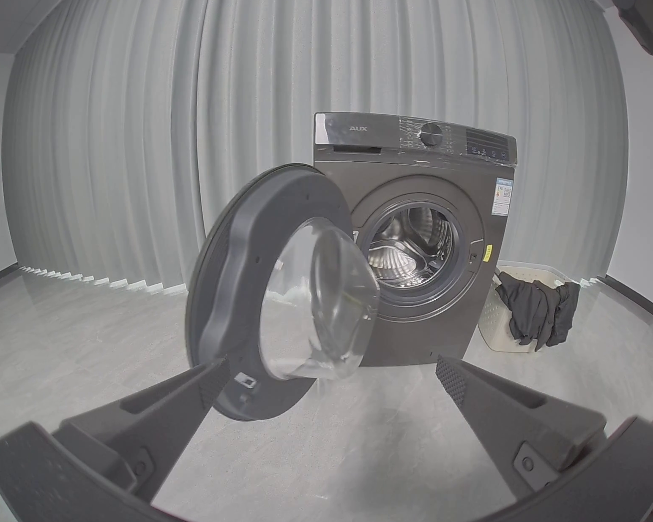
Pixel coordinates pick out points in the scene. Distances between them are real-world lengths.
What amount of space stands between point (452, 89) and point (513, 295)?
1047mm

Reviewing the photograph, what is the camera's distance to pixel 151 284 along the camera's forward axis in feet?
4.094

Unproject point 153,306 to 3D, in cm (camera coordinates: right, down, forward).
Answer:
(-101.9, 28.1, 108.5)

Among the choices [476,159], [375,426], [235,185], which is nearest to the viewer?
[476,159]

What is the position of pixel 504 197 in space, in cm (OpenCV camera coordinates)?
(52.9, -18.2, 52.3)

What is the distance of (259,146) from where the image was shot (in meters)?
0.976

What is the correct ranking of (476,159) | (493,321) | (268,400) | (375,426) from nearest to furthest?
(268,400) → (476,159) → (375,426) → (493,321)

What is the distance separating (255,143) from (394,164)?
781 millimetres

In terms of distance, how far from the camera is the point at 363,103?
2.871ft

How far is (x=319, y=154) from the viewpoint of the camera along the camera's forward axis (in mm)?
514

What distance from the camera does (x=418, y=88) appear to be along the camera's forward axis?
0.853m

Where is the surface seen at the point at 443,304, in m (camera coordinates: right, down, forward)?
(0.388, 0.148, 0.669)

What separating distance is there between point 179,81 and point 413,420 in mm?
1775

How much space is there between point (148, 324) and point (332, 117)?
4.151 ft

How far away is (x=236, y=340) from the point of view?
227 millimetres

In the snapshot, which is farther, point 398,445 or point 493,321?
point 493,321

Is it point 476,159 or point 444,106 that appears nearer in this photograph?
point 476,159

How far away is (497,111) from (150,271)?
2306 millimetres

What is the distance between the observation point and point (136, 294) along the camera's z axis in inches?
46.58

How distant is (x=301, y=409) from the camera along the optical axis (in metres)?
0.635

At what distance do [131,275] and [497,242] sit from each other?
2.012 metres

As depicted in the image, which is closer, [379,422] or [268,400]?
[268,400]

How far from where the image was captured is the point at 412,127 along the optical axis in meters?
0.475
